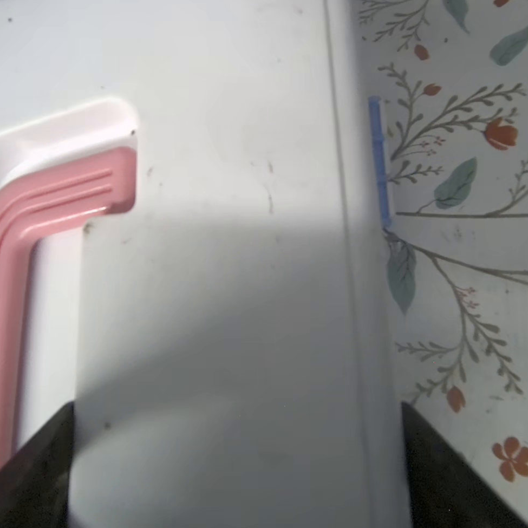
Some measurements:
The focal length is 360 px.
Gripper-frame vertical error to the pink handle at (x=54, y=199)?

4.6 cm up

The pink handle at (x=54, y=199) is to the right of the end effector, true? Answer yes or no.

no

